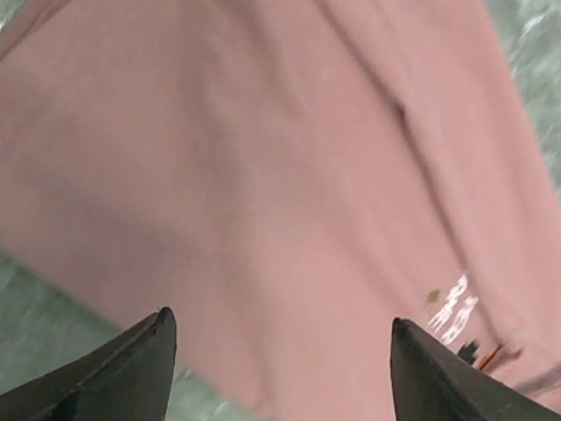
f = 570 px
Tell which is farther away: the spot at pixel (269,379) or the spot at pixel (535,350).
the spot at pixel (535,350)
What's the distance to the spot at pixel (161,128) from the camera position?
roughly 9.2 inches
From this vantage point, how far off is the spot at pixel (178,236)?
roughly 9.8 inches
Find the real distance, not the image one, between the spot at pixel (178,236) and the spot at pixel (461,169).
roughly 7.3 inches
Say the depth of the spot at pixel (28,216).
roughly 8.5 inches
